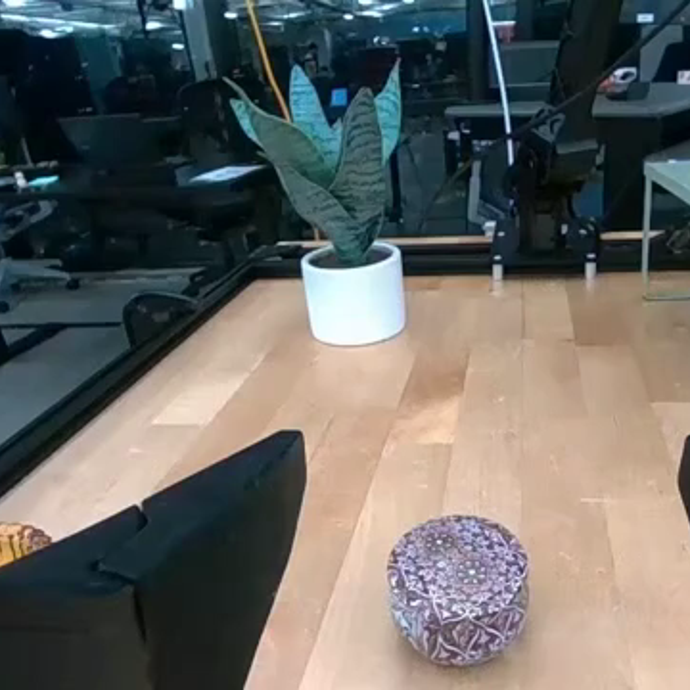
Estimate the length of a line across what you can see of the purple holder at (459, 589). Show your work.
Actual span ≈ 6.0 cm
Opposite edges: (390, 591), (528, 591)
Span in pixels = 528 − 390 = 138 px
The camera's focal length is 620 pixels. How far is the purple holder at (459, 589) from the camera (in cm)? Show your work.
Depth = focal length × actual span / span in pixels = 620 × 6.0 / 138 = 27.0 cm
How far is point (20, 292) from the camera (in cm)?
360.1
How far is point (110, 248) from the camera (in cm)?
351.4
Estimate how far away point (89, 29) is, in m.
2.89
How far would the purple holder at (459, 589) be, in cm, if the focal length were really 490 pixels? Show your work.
Depth = focal length × actual span / span in pixels = 490 × 6.0 / 138 = 21.3 cm
